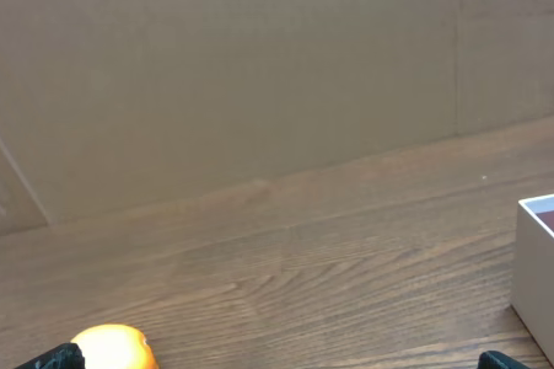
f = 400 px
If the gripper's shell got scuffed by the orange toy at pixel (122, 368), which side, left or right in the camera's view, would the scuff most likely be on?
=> Left
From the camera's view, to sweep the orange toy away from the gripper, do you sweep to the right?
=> No
